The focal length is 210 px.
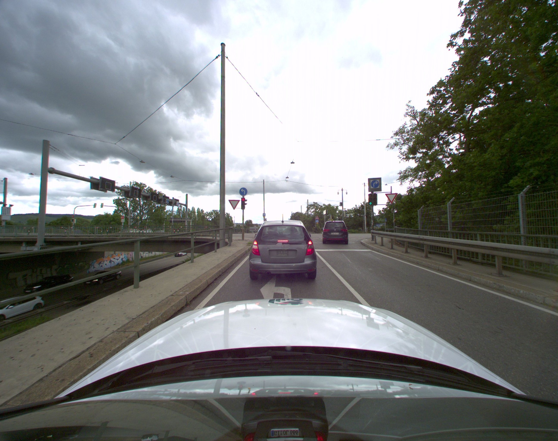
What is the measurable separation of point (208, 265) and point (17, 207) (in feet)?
192

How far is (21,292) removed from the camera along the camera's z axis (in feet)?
82.8

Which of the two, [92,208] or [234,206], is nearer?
[234,206]

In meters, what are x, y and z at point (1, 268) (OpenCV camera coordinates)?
(-33.60, 5.83, 24.94)

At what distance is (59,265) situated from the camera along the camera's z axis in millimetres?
31532

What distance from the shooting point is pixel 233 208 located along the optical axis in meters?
15.3

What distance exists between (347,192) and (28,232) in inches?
1363

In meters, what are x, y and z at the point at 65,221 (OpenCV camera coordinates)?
(-50.87, 0.50, 48.94)

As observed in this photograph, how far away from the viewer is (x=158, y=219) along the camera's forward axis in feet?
254

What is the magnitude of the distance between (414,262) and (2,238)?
2913cm

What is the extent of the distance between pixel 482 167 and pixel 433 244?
481 centimetres

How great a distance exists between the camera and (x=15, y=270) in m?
26.3

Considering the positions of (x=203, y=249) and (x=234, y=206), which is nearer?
(x=234, y=206)

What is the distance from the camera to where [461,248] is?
20.2 ft

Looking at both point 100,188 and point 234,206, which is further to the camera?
point 100,188

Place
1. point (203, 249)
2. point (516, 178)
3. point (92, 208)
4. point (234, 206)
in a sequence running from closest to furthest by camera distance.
1. point (516, 178)
2. point (234, 206)
3. point (203, 249)
4. point (92, 208)

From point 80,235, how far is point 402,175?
3072 centimetres

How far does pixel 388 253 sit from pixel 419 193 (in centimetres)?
1033

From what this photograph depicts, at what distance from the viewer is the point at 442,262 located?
6.79 m

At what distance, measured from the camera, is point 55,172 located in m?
17.5

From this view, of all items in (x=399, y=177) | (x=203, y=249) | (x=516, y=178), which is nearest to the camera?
(x=516, y=178)

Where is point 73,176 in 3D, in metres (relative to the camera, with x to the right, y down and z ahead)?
(-19.05, -3.81, 18.95)

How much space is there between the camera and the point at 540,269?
4.92 m
